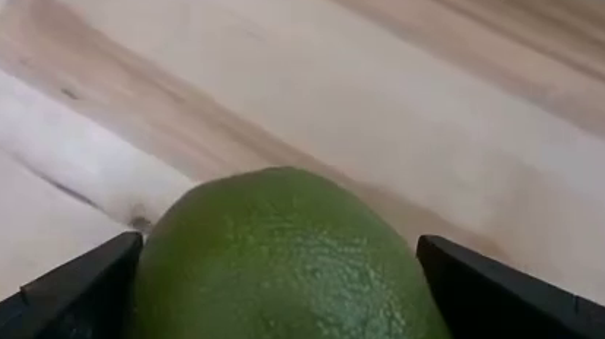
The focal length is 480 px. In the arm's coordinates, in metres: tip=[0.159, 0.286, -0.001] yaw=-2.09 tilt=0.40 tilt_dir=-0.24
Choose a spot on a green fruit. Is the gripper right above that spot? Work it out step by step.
Green fruit: pixel (288, 338)
Spot straight below the gripper: (290, 257)
Offset right in the image: about 0.001 m
Offset up in the image: about -0.008 m
Image right, in the arm's axes = (cos(yaw), sin(yaw)) = (cos(-2.09), sin(-2.09)) = (-0.496, -0.868)
Image up, in the arm's axes = (-sin(yaw), cos(yaw)) = (0.868, -0.496)
Move = offset right * image right + offset up * image up = 0.001 * (-0.496, -0.868) + (-0.008) * (0.868, -0.496) = (-0.007, 0.003) m
Target = tip + move = (0.159, 0.286) + (-0.007, 0.003) = (0.152, 0.289) m
Distance to move = sqrt((-0.007)^2 + 0.003^2) = 0.008 m
Lined up (within 0.02 m)? 0.008 < 0.02, so yes
